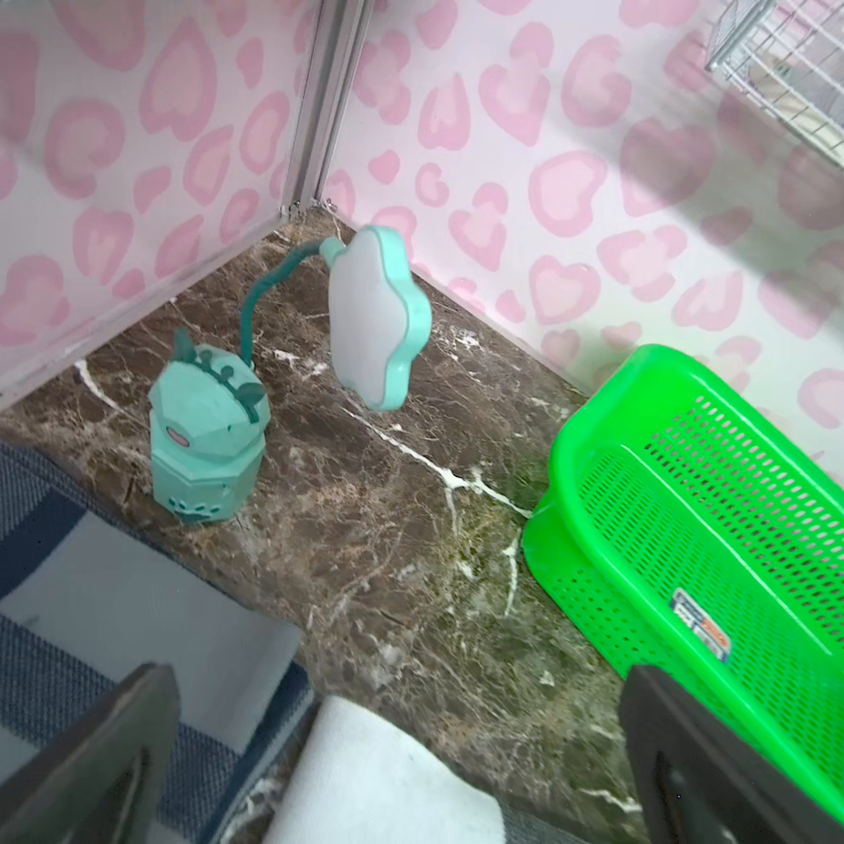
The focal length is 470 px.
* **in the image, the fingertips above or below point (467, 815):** Above.
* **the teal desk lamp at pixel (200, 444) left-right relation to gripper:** Left.
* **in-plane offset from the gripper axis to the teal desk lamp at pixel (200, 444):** 9.8 centimeters to the left, then 2.7 centimeters down.
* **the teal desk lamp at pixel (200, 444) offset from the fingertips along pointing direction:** 14.0 centimeters.
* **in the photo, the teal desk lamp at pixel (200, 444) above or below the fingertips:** Above.
